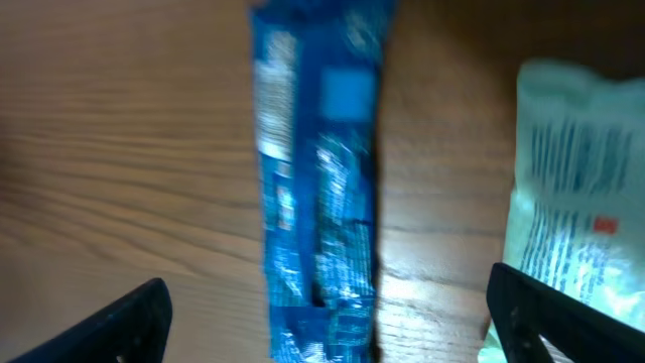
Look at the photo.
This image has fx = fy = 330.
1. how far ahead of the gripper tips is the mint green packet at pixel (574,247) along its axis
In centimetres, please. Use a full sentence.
Ignoring sideways offset, the mint green packet at pixel (574,247) is ahead of the fingertips along the approach axis by 1.6 cm.
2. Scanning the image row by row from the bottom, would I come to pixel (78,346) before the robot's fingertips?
Yes.
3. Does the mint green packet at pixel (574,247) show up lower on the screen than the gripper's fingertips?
No.
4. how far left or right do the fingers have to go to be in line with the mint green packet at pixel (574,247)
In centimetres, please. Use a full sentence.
Lining my fingers up with the mint green packet at pixel (574,247) takes a sideways move of 8.3 cm right.
